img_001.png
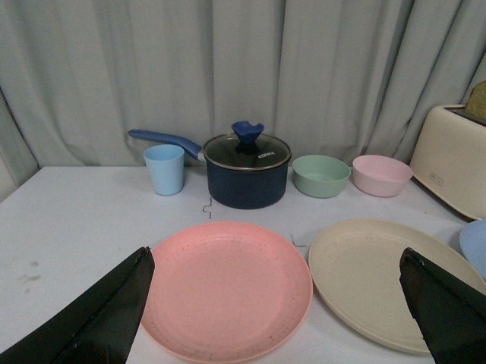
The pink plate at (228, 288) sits 42 cm from the camera.
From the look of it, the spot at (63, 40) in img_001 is 54 cm from the camera.
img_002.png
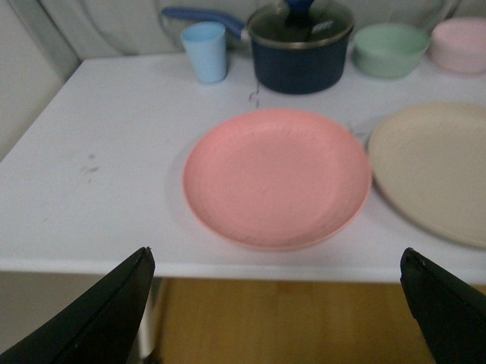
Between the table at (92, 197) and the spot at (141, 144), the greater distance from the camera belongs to the spot at (141, 144).
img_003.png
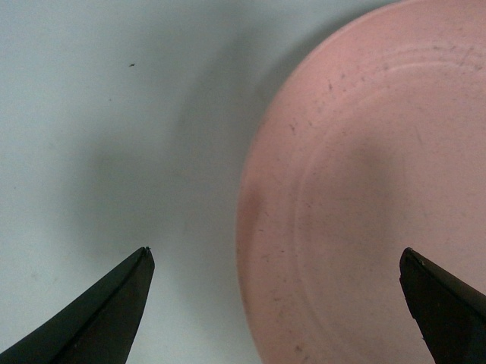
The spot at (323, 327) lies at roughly 14 cm from the camera.
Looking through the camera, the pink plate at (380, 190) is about 16 cm away.
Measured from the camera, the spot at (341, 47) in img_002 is 47 cm away.
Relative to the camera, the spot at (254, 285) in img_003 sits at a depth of 13 cm.
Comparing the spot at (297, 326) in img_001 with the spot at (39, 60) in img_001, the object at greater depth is the spot at (39, 60) in img_001.
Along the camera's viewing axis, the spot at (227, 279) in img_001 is 43 cm out.
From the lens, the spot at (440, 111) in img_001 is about 61 cm away.
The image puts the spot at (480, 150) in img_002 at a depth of 38 cm.
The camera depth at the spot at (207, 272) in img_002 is 33 cm.
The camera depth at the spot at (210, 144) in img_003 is 16 cm.
